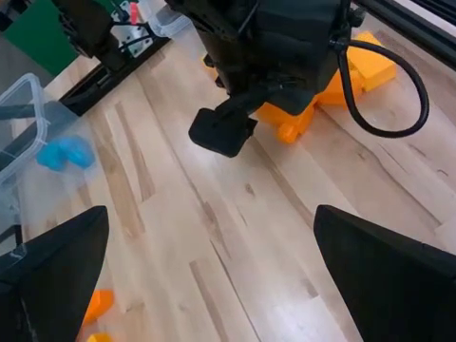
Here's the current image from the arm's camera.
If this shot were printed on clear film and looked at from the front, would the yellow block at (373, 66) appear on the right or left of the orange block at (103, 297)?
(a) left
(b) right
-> (b)
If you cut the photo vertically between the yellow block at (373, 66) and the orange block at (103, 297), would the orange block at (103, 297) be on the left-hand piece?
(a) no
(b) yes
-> (b)
